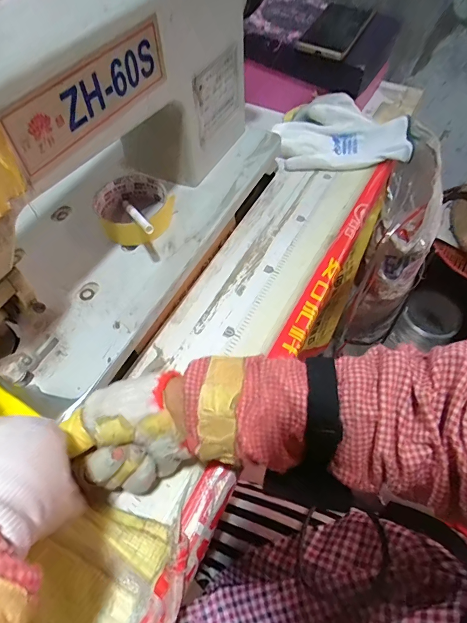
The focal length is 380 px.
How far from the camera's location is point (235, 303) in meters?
0.436

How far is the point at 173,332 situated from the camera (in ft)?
1.352

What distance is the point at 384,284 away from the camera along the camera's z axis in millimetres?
855

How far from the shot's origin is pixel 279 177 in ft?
1.862

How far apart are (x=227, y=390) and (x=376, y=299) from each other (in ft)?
2.418

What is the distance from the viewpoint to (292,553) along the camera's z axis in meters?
0.405

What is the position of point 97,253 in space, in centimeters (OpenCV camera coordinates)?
(-14.7, -6.3, 41.0)

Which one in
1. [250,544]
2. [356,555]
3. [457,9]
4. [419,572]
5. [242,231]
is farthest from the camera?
[457,9]

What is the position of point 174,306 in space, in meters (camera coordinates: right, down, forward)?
(-0.068, -0.006, 0.433)

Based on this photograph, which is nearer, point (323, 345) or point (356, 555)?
point (356, 555)

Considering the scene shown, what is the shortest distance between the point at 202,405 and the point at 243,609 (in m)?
0.262

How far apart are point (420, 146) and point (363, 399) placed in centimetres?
68.9

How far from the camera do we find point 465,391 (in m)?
0.241

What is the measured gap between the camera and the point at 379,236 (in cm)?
79.2

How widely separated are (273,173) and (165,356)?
1.105 ft

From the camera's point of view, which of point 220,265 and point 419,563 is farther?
point 220,265

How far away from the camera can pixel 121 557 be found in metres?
0.283

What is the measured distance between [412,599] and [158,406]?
0.274 m

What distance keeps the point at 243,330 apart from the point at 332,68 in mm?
436

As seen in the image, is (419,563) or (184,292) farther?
(184,292)

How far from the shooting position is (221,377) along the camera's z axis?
285mm

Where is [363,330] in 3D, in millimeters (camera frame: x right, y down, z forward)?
(394, 56, 1141)

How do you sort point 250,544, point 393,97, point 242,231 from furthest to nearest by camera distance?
point 393,97 > point 242,231 > point 250,544
